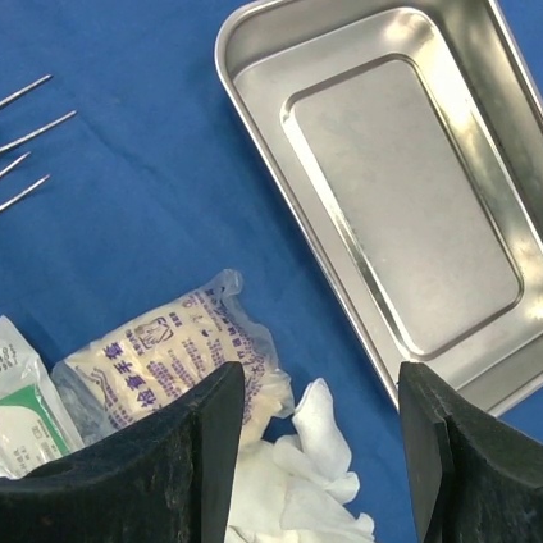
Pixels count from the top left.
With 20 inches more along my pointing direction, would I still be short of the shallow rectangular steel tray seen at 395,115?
no
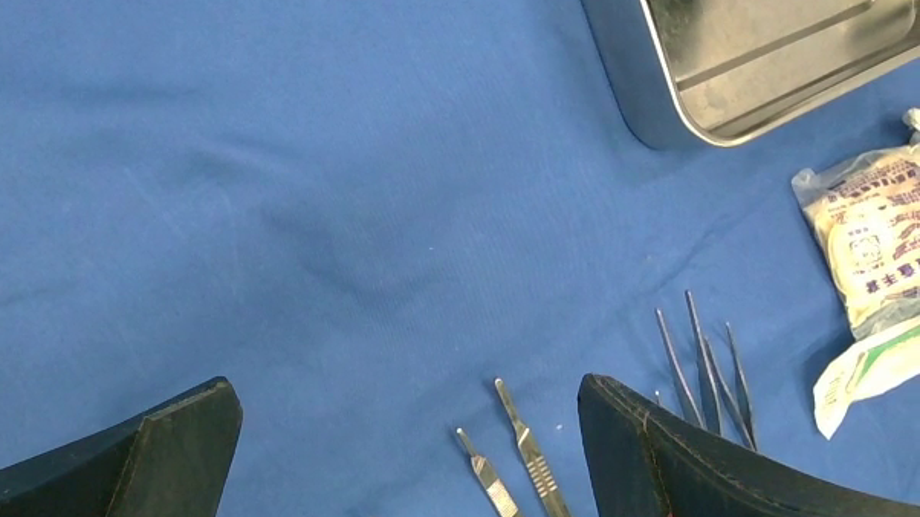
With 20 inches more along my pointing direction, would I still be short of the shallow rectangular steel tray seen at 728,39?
no
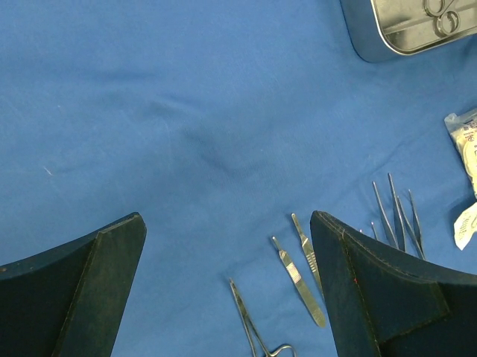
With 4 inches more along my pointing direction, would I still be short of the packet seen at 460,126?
yes
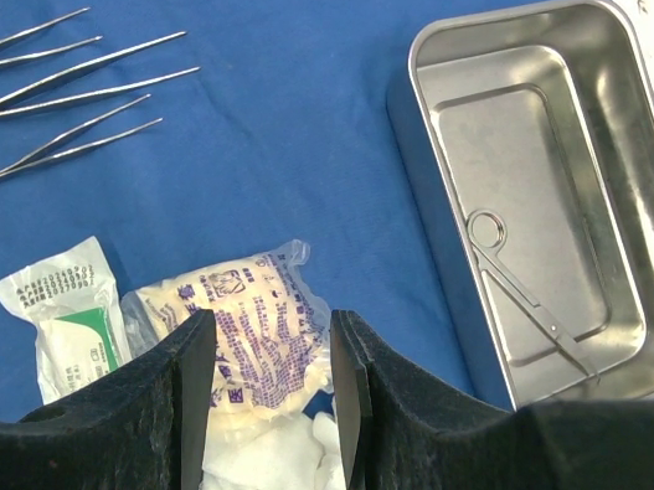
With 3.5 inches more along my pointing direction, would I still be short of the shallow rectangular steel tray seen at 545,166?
yes
